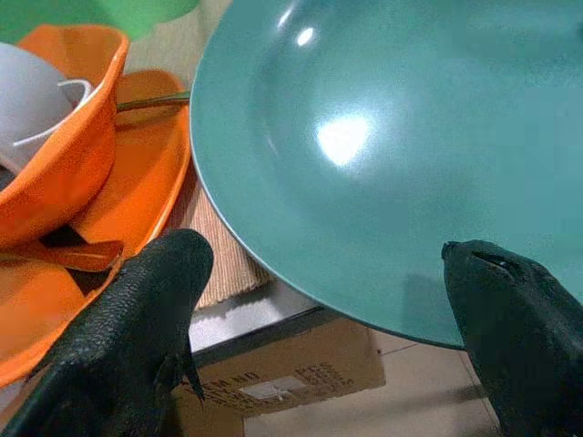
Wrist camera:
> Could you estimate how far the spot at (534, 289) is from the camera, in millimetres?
approximately 69 mm
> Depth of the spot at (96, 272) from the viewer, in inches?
approximately 6.6 in
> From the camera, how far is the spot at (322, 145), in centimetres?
approximately 16.0 cm
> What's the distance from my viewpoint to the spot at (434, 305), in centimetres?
approximately 10.4 cm
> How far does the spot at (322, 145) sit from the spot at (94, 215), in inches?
approximately 5.0 in
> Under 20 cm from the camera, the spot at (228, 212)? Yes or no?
yes
